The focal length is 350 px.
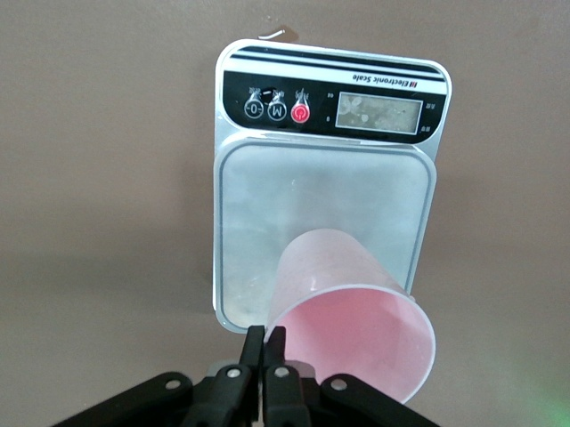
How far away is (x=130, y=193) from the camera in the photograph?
252mm

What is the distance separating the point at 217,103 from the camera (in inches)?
8.40

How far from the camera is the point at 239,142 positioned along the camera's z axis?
21.2 cm

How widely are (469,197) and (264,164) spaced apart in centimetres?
16.6

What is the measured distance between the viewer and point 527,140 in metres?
0.25

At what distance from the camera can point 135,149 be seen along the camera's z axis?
0.24 metres

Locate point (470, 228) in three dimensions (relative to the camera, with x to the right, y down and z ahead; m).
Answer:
(0.149, 0.009, 0.279)

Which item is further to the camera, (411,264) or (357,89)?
(411,264)

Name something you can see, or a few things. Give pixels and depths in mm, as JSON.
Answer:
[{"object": "pink cup", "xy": [349, 321], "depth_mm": 211}]

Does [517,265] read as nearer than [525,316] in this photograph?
Yes

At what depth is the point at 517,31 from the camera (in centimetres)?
22.4

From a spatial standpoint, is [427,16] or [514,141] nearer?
[427,16]

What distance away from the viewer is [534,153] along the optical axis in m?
0.26

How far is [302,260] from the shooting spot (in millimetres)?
184

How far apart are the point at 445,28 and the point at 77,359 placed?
1.294ft

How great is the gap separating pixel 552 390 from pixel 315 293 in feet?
1.24

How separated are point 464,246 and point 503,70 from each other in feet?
0.44

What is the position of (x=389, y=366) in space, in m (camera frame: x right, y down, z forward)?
(0.051, 0.075, 0.173)
